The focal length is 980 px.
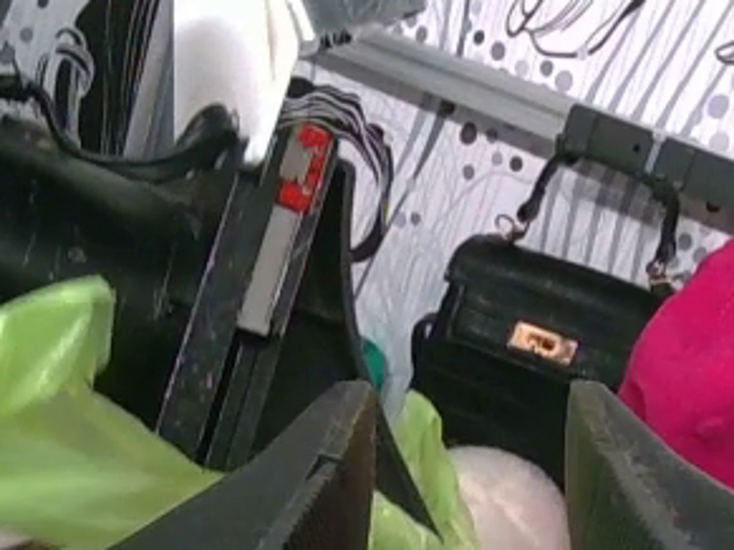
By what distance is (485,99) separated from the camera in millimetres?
689

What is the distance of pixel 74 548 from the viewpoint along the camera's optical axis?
0.143 m

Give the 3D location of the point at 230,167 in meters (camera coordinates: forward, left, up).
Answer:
(0.241, 0.032, 0.026)

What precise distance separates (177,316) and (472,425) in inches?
17.43

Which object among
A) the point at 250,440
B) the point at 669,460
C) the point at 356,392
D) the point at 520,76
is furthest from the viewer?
the point at 520,76

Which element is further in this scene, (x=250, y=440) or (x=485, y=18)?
(x=485, y=18)

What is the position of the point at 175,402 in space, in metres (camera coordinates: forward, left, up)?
(0.230, 0.043, -0.029)

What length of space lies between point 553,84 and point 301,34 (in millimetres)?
471

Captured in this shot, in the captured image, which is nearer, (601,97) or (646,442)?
(646,442)

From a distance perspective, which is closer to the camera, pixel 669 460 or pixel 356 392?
pixel 669 460

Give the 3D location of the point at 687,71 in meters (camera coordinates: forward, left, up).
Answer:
(0.621, -0.209, 0.132)

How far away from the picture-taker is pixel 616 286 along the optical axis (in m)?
0.609

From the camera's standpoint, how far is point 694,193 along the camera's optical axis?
58.1 centimetres

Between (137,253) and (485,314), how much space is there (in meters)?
0.423

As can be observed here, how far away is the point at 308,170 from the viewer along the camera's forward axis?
24.2 centimetres

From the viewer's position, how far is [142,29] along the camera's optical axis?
0.854 meters

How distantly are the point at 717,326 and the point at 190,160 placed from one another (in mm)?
326

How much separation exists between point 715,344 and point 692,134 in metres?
0.201

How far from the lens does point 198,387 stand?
23.1 cm

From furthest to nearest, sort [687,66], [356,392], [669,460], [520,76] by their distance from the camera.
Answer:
1. [520,76]
2. [687,66]
3. [356,392]
4. [669,460]

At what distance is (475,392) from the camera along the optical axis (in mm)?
647

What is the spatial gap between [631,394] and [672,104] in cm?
22.6

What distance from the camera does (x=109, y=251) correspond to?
0.228 meters
